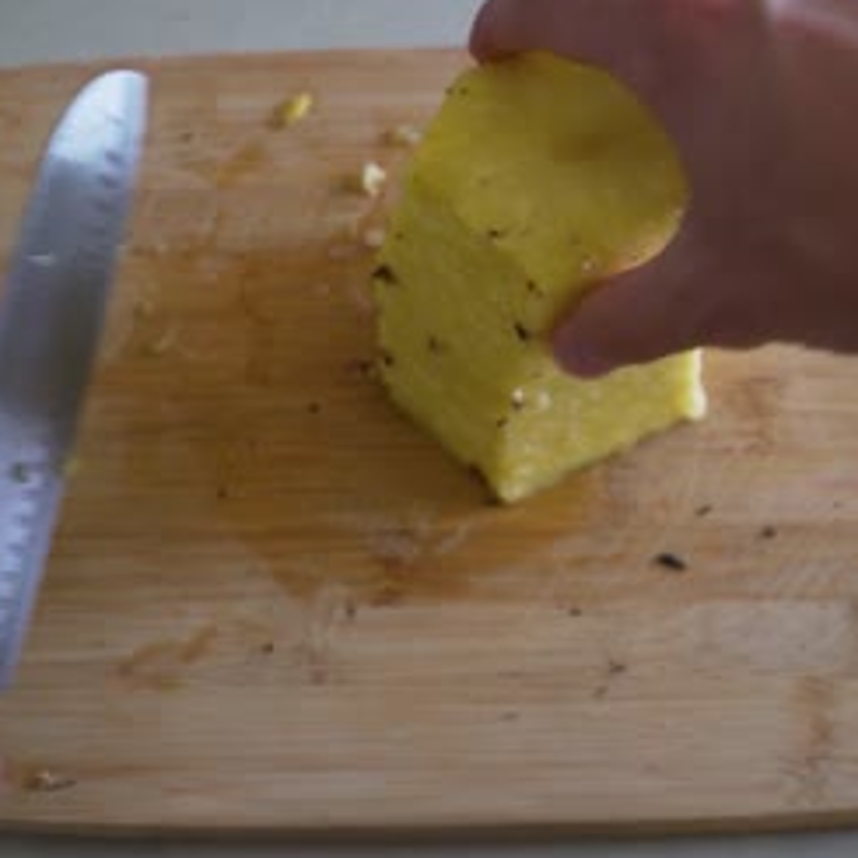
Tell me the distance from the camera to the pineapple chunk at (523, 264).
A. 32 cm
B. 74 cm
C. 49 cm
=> C. 49 cm
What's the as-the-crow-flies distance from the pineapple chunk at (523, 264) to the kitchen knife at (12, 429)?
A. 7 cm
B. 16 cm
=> B. 16 cm
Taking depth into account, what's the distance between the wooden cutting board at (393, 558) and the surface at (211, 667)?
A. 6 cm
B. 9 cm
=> A. 6 cm
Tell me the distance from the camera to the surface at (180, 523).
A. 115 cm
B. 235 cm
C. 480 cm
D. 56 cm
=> D. 56 cm
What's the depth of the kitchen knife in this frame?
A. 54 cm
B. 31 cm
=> A. 54 cm
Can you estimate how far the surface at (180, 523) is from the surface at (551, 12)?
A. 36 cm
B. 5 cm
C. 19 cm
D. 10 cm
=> C. 19 cm
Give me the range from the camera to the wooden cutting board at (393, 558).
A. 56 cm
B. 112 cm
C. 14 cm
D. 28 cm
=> A. 56 cm
